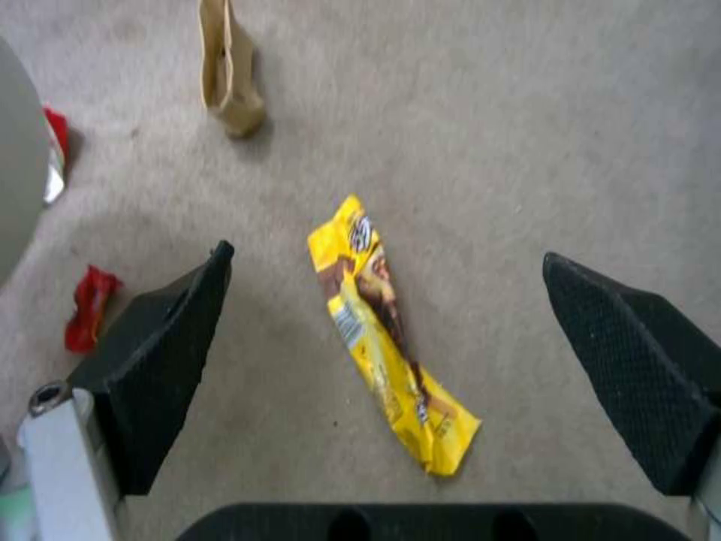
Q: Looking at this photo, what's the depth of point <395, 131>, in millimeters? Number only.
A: 410
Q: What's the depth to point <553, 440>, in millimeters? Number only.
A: 252
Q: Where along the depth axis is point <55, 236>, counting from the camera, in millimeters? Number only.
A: 381
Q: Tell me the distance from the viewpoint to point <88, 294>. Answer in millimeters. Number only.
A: 335
